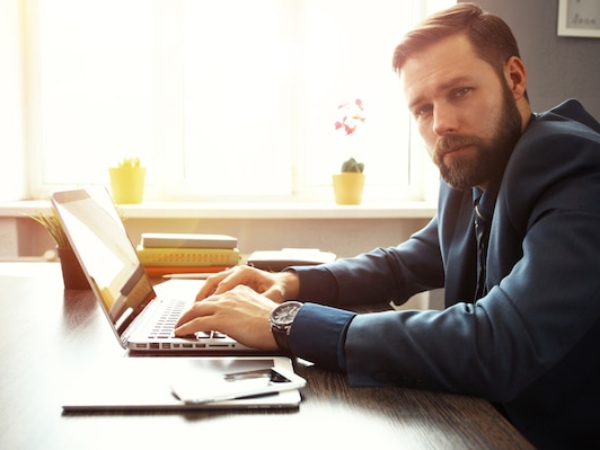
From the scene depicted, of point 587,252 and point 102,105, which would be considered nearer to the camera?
point 587,252

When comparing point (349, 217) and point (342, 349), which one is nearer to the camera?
point (342, 349)

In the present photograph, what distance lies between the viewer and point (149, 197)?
282cm

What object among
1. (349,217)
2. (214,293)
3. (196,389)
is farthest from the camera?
(349,217)

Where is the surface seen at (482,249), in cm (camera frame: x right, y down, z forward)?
(35, 5, 126)

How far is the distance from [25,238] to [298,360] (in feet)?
6.41

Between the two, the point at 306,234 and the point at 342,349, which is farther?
the point at 306,234

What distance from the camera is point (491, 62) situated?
127 cm

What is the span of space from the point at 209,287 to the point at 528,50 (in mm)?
1758

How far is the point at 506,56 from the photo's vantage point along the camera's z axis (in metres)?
1.30

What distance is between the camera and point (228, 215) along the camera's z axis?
8.22 ft

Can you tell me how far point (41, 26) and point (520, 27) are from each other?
195 cm

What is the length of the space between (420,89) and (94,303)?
788 mm

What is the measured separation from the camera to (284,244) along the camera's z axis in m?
2.61

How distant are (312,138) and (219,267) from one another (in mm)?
1201

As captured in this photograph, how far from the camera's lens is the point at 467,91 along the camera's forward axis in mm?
1248

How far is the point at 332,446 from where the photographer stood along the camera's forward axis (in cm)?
64

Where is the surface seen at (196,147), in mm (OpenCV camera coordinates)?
(-442, -333, 2796)

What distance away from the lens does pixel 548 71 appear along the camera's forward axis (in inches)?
96.9

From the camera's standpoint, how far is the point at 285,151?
9.25 ft

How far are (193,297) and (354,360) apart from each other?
2.10 feet

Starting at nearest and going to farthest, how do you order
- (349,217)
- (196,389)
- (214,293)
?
(196,389) → (214,293) → (349,217)

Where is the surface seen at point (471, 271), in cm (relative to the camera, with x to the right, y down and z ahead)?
(35, 9, 131)
